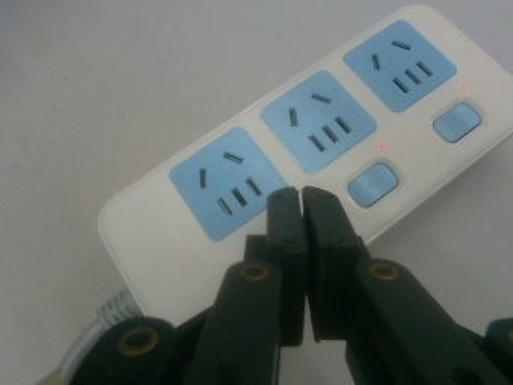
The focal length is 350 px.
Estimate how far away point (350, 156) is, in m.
0.13
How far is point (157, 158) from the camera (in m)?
0.17
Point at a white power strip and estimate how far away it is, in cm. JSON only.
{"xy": [388, 116], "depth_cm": 13.4}
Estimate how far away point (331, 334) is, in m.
0.08
